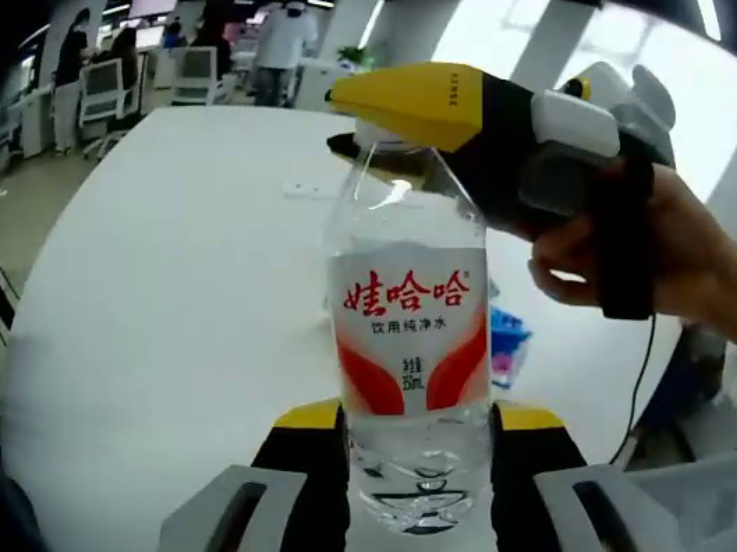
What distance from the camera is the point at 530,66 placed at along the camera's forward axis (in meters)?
2.156

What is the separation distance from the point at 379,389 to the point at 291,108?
317.2 centimetres

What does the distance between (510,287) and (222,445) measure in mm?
473

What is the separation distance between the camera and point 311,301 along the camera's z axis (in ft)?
1.103

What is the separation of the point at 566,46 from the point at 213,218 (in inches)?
130.02

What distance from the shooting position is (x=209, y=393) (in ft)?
0.739

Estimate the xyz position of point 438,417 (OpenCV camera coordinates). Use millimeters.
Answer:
(21, 45, 85)

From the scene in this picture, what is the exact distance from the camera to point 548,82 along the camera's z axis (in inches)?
80.42

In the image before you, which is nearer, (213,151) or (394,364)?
(394,364)

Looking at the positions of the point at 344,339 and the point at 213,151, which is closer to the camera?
the point at 344,339

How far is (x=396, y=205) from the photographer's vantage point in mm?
87

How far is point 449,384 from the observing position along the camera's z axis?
0.274 ft

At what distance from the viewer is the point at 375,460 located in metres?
0.091

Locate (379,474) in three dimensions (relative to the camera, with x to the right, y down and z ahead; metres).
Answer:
(0.002, 0.073, 0.091)

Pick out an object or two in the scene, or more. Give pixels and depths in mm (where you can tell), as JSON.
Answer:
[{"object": "blue packet", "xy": [509, 338], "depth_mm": 318}, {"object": "clear water bottle", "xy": [408, 338]}, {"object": "white table", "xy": [144, 282]}]

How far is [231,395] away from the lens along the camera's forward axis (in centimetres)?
23.2

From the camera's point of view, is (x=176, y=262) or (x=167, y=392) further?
(x=176, y=262)

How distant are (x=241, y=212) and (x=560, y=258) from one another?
422 millimetres
